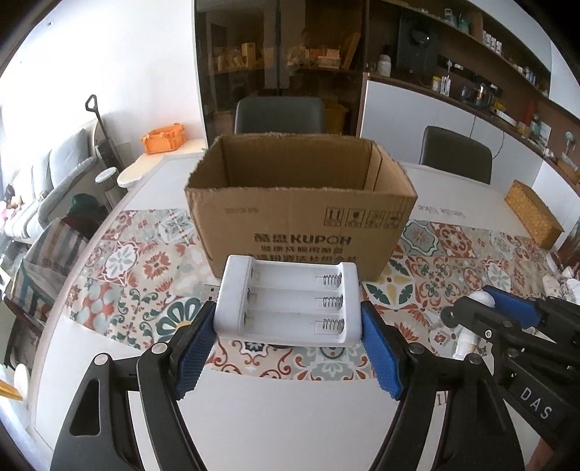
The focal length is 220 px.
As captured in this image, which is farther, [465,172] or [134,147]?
[134,147]

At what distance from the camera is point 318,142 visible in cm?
29.1

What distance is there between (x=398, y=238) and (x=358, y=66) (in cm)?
105.6

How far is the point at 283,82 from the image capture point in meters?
0.910

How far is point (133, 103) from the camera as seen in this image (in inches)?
45.50

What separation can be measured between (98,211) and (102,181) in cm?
66.8

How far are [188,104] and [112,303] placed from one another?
59.92 inches

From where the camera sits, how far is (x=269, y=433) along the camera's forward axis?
0.168m

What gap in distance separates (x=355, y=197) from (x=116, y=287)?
37.1 cm

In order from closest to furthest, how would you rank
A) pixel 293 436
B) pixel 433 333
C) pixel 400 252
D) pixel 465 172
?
pixel 293 436 < pixel 433 333 < pixel 400 252 < pixel 465 172

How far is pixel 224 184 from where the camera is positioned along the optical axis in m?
0.321

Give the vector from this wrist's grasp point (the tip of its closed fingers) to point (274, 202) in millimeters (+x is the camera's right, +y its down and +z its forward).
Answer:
(-11, -74, 69)

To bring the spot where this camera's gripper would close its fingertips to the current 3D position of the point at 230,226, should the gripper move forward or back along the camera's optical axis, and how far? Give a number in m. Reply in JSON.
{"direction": "forward", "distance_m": 0.094}

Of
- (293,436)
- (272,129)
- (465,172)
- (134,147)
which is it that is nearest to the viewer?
(293,436)

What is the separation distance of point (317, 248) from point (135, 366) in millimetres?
211

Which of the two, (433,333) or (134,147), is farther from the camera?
(134,147)

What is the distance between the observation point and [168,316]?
0.258 metres

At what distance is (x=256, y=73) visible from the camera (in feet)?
2.887

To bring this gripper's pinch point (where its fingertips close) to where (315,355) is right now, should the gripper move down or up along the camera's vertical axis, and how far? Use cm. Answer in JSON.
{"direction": "down", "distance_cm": 9.0}

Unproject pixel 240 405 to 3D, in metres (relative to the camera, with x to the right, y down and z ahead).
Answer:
(-0.051, 0.169, 0.189)

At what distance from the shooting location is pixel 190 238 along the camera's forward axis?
360 millimetres

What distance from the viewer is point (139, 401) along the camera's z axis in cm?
17.3

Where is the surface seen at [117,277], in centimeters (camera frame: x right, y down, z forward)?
(-28.9, 5.3, 29.6)

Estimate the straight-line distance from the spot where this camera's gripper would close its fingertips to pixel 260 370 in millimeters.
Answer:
138

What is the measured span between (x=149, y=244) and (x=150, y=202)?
150mm

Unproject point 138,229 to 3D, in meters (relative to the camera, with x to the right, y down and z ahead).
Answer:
(-0.303, -0.035, 0.378)

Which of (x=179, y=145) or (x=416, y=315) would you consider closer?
(x=416, y=315)
